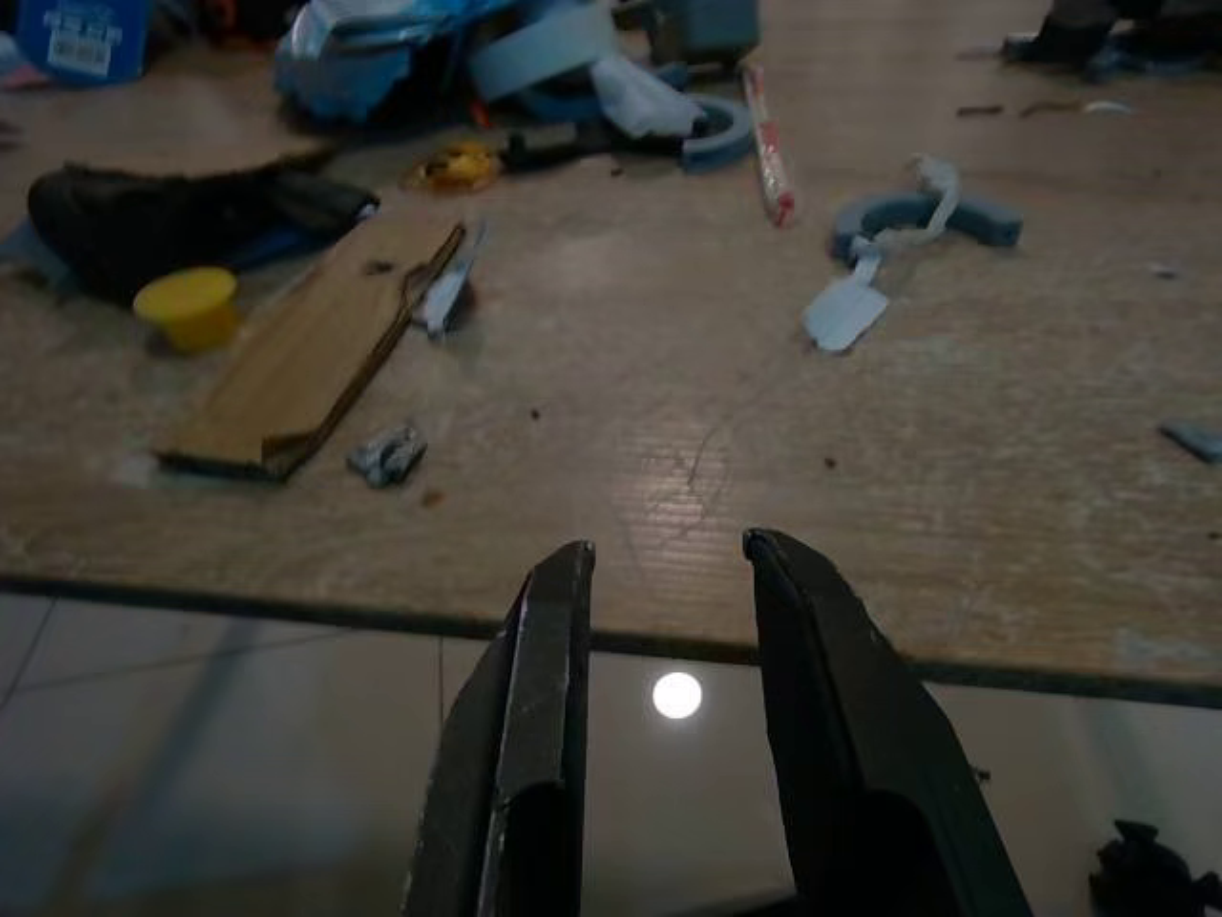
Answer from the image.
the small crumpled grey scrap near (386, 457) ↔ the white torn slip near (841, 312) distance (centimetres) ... 14.2
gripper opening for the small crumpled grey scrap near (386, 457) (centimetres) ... 1.9
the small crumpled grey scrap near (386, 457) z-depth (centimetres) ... 20.0
